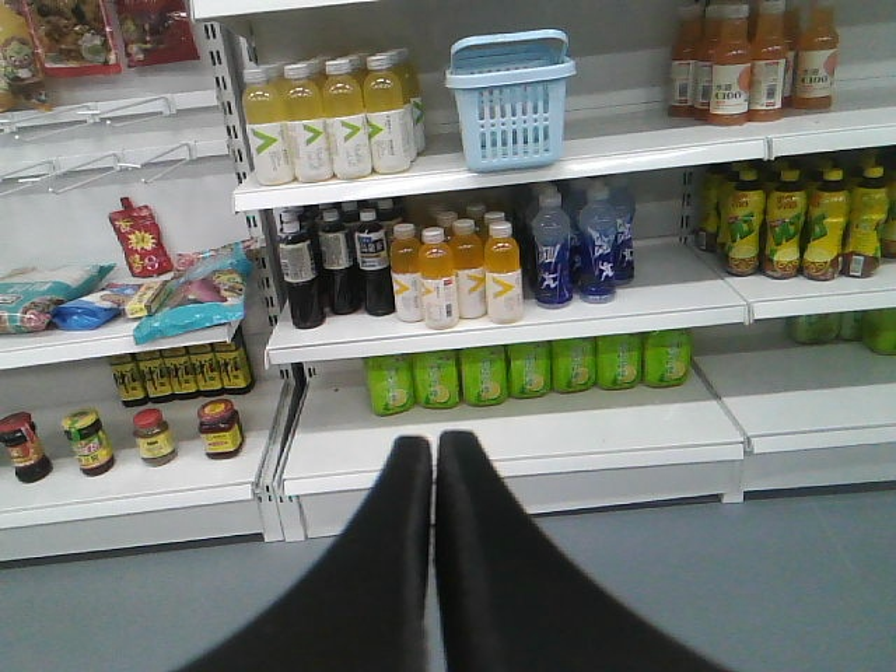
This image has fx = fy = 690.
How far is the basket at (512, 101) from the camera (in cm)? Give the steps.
Physical size ~ 20.1 cm
Opposite edges: (506, 34), (519, 168)
Size in the image = sqrt((519 - 506)**2 + (168 - 34)**2) = 135 px
Distance from the camera = focal length * physical size / size in the image = 690 * 20.1 / 135 = 102.7 cm
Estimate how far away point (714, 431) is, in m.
1.344
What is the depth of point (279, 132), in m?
1.140
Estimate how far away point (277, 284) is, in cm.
155.3
